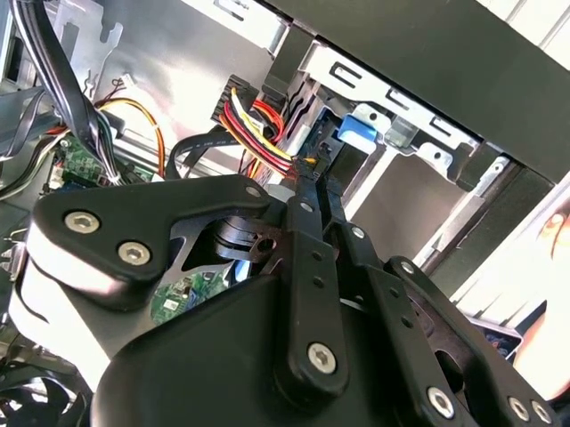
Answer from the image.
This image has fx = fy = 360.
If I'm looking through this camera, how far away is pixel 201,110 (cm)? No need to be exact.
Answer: 30 centimeters
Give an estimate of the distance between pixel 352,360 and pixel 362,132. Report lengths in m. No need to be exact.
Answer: 0.10 meters
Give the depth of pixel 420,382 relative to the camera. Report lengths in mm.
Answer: 66 millimeters
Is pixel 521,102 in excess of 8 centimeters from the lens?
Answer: Yep
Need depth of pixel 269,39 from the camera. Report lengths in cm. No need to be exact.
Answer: 13 centimeters
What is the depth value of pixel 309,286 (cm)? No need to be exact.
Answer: 8 centimeters
